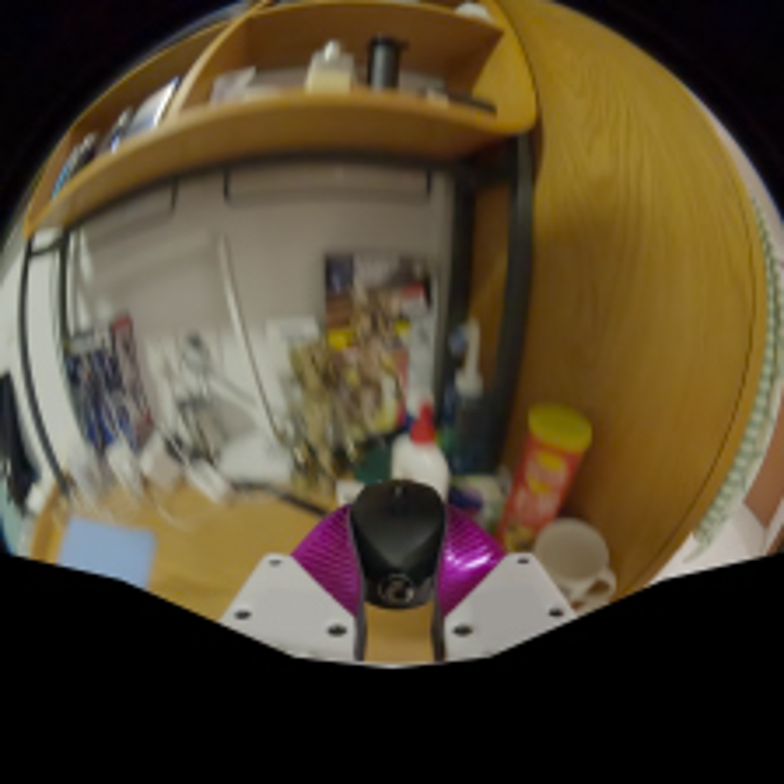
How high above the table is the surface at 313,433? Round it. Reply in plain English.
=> Measured up from the table, the surface at 313,433 is at 9 cm.
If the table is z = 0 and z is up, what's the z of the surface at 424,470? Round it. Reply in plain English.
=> Relative to the table, the height of the surface at 424,470 is 13 cm.
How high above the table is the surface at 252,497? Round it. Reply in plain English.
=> The surface at 252,497 is 0 cm above the table.
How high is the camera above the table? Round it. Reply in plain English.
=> The camera is 35 cm above the table.
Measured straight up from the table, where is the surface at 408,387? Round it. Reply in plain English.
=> The surface at 408,387 is 12 cm above the table.
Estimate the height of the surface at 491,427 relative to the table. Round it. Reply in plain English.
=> Relative to the table, the height of the surface at 491,427 is 11 cm.
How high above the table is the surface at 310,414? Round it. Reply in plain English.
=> Relative to the table, the height of the surface at 310,414 is 11 cm.
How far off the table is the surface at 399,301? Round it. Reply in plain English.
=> Measured up from the table, the surface at 399,301 is at 28 cm.
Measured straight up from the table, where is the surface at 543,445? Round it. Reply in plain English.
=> Relative to the table, the height of the surface at 543,445 is 19 cm.
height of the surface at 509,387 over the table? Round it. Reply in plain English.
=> Measured up from the table, the surface at 509,387 is at 18 cm.
